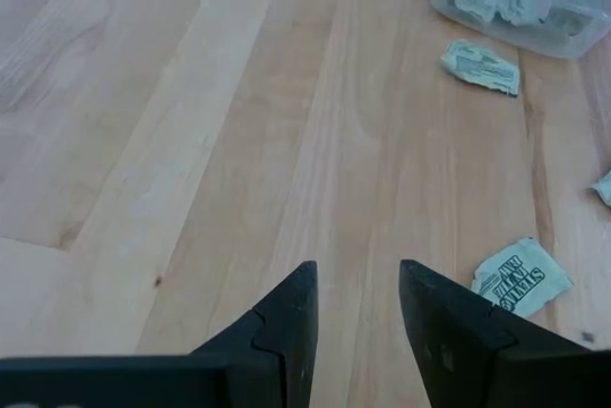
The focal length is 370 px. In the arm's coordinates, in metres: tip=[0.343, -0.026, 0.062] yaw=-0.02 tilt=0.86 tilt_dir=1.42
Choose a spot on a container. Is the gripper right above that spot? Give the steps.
Container: at (579, 22)
Spot straight below the gripper: (323, 319)
Offset right in the image ≈ 0.181 m
Offset up in the image ≈ 0.203 m
Image right, in the arm's axes = (cos(yaw), sin(yaw)) = (cos(-0.02), sin(-0.02)) = (1.000, -0.020)
Image up, in the arm's axes = (-sin(yaw), cos(yaw)) = (0.020, 1.000)
Move = offset right × image right + offset up × image up = 0.181 × (1.000, -0.020) + 0.203 × (0.020, 1.000) = (0.185, 0.199) m
Goal = tip + move = (0.343, -0.026) + (0.185, 0.199) = (0.528, 0.173) m
Length of the move = √(0.185² + 0.199²) = 0.272 m
Lined up (within 0.02 m)? 0.272 ≥ 0.02, so no
